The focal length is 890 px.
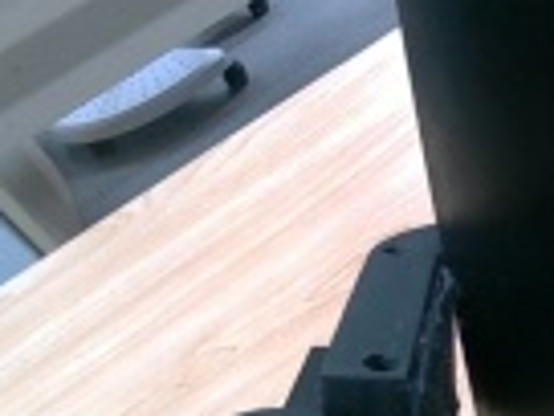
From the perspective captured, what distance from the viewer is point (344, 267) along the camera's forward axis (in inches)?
17.15

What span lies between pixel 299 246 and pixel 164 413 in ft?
0.34

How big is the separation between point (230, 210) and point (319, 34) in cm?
158.2

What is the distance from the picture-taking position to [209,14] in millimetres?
1595

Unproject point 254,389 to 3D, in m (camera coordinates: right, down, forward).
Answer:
(-0.008, 0.081, 0.405)

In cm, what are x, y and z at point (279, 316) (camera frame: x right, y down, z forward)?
(0.3, 5.2, 43.5)

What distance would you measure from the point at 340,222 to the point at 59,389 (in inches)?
6.40

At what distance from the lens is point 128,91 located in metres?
2.03

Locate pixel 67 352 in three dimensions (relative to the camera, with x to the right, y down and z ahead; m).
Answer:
(-0.105, 0.076, 0.502)

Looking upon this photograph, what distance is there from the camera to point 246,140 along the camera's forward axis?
0.58 meters

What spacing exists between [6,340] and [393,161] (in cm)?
23.7

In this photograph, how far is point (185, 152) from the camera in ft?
6.38

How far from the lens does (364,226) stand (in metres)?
0.45

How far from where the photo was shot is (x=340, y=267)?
0.44 meters

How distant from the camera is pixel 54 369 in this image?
0.49m

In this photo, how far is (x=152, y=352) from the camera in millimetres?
464
